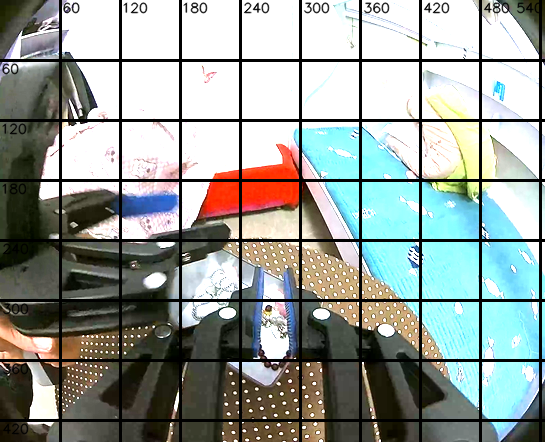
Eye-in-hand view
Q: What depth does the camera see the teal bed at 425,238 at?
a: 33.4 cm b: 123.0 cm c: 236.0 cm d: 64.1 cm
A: d
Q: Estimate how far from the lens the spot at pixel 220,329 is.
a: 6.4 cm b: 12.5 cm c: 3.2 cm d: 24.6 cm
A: a
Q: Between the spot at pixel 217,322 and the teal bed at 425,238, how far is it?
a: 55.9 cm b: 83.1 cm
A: b
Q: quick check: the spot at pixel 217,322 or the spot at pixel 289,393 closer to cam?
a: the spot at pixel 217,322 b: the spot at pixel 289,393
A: a
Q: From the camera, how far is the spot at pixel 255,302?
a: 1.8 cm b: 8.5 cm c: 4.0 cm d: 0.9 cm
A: b
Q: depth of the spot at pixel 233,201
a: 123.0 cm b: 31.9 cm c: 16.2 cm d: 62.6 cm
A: a
